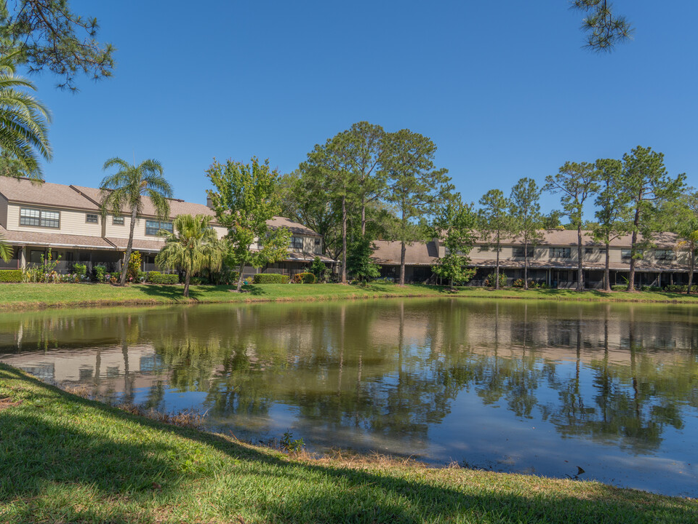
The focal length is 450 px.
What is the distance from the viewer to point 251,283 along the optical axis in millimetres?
42953

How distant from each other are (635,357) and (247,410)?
14.1 metres

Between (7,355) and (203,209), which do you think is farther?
(203,209)

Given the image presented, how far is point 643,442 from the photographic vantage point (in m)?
8.24

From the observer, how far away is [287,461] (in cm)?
584

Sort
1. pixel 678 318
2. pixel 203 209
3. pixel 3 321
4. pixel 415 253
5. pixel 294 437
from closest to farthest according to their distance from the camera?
pixel 294 437 → pixel 3 321 → pixel 678 318 → pixel 203 209 → pixel 415 253

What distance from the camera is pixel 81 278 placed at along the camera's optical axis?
3361 centimetres

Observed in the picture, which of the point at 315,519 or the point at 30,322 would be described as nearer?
the point at 315,519

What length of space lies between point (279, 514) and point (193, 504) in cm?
75

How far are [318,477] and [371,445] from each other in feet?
10.2

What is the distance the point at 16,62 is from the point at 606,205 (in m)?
57.0

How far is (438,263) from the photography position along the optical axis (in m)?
57.2

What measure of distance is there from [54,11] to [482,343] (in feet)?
56.8

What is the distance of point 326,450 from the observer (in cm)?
729

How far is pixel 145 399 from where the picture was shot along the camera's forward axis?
9683 millimetres

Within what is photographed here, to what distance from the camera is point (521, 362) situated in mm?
14923

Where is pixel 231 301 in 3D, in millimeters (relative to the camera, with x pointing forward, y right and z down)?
(35049, -9190, 3094)

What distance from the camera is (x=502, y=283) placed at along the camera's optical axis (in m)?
58.5

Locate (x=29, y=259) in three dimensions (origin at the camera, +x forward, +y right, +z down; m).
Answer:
(34.69, -24.99, -0.20)

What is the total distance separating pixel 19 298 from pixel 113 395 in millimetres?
22097

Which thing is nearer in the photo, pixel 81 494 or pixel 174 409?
pixel 81 494

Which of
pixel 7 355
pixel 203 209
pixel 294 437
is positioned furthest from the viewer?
pixel 203 209

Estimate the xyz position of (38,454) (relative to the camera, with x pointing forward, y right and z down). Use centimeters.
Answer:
(451, -316, 196)
